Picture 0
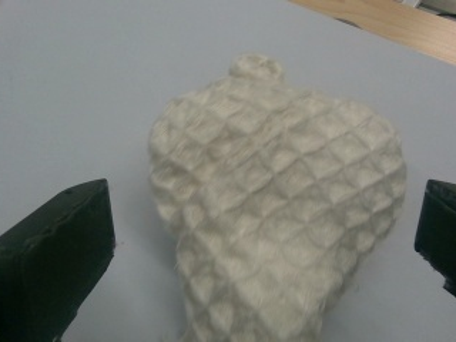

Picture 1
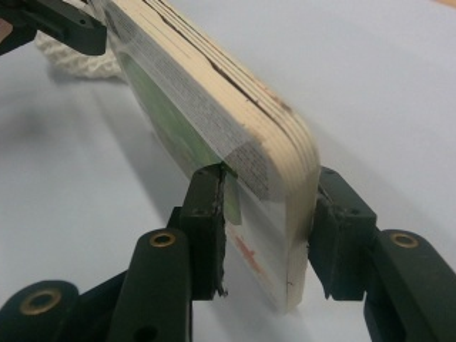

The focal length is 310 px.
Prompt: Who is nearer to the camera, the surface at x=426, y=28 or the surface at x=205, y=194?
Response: the surface at x=205, y=194

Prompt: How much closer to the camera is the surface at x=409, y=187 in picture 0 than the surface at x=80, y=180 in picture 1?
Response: 6.8 centimeters

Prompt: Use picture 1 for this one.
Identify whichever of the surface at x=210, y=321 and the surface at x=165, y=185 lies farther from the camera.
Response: the surface at x=165, y=185

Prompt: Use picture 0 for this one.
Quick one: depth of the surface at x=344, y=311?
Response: 14.5 centimeters

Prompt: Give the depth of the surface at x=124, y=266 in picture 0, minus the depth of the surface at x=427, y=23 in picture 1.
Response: -12.2 centimeters

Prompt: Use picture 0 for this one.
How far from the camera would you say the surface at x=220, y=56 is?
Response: 23.6 centimeters

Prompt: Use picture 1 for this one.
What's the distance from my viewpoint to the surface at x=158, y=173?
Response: 23.5 centimeters

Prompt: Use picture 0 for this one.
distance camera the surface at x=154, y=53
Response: 23.8 centimeters

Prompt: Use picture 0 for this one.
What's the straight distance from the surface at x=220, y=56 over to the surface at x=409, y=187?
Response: 16.0 centimeters

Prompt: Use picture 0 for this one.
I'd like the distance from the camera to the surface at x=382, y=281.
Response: 15.2 centimeters

